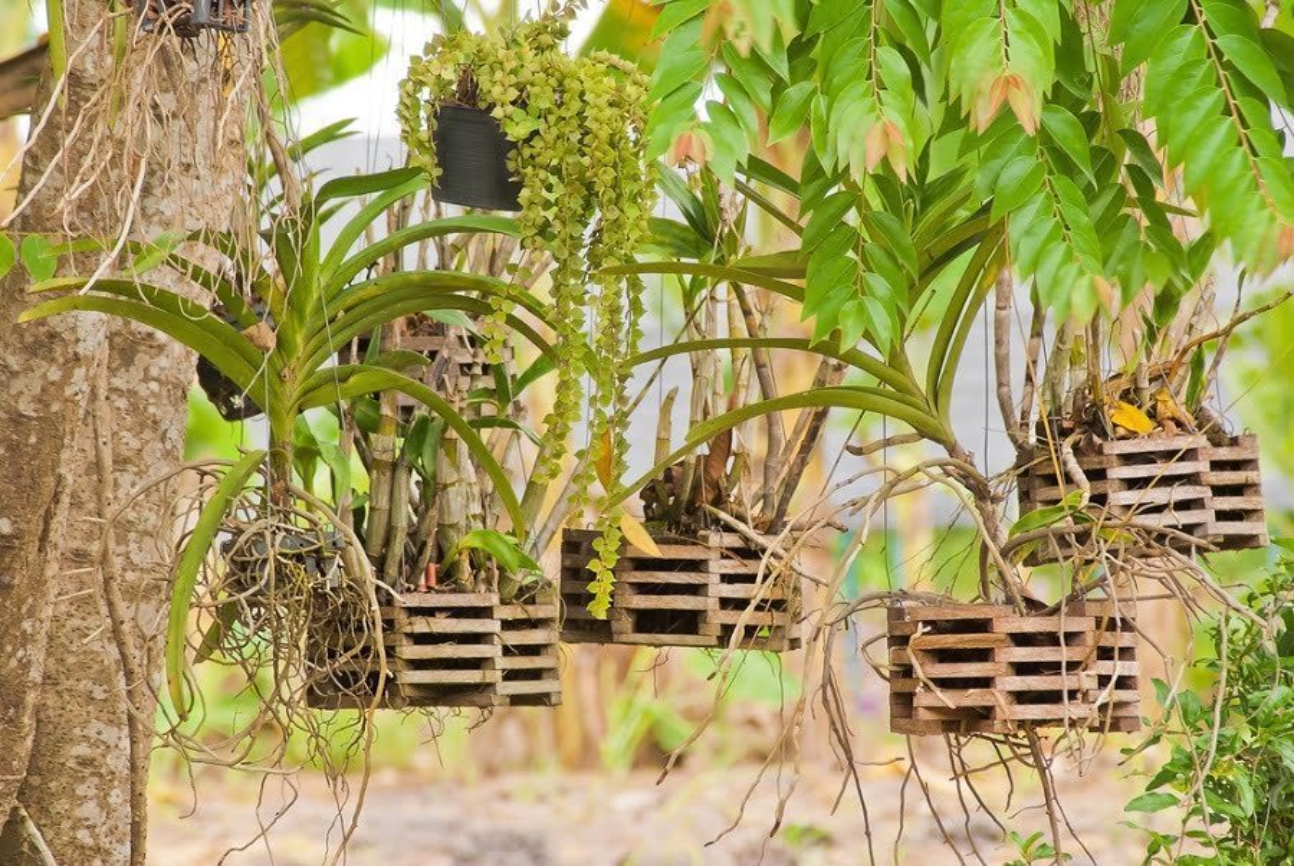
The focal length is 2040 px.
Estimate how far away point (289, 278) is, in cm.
210.6
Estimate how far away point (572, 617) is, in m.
2.24
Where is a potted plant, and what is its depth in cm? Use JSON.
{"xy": [716, 491], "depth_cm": 228.2}
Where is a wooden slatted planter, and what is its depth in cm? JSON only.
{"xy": [1011, 669], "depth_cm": 198.9}
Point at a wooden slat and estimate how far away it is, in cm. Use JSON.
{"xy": [955, 612], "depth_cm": 199.1}
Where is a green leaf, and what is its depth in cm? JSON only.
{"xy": [191, 570], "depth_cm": 193.2}
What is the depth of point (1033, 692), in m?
2.00
